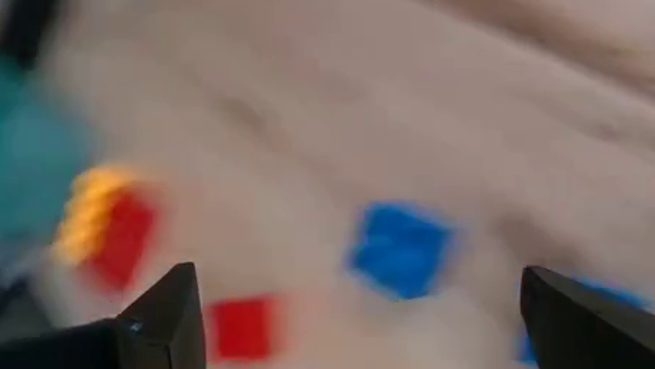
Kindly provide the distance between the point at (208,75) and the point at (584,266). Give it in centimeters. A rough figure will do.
24 centimeters

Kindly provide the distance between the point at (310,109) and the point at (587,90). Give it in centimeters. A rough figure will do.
13 centimeters

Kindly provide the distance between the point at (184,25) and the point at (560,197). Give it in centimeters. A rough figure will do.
27 centimeters

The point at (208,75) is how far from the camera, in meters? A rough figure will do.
0.31 meters

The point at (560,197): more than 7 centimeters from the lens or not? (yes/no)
yes

